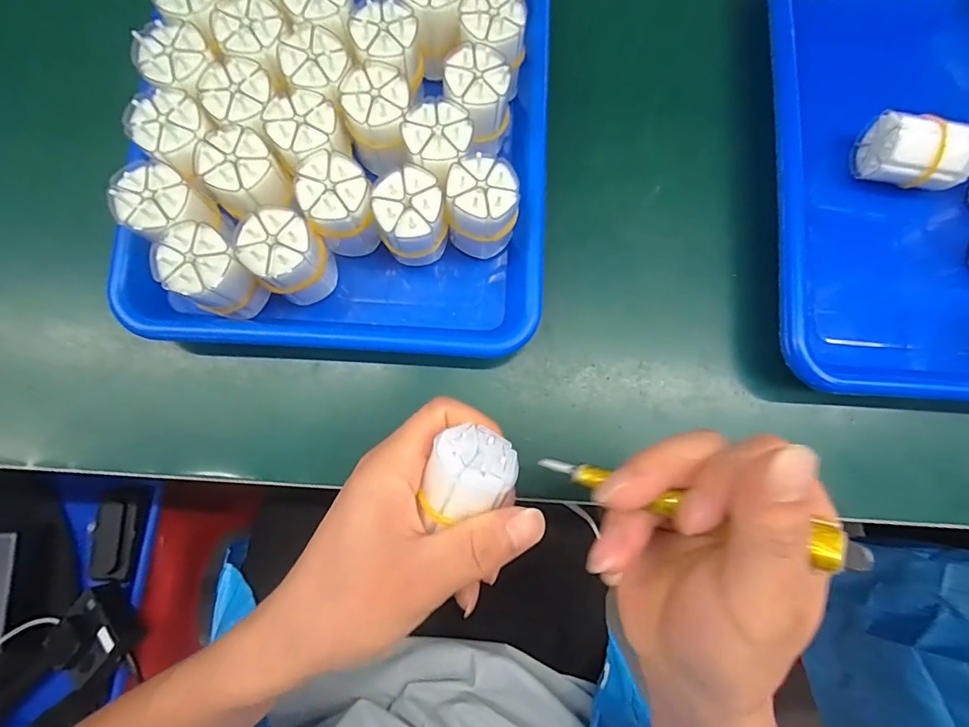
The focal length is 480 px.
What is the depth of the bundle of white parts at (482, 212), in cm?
28.4
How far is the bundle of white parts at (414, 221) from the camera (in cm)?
28.0
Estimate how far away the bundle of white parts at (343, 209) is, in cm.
28.1
